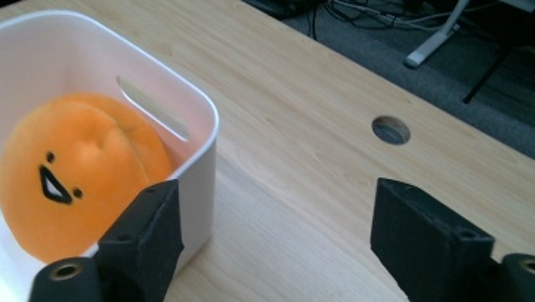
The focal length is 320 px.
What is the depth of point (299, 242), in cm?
31.2
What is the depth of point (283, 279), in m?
0.291
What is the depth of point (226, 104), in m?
0.404
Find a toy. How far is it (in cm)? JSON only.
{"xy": [77, 173], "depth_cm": 18.6}
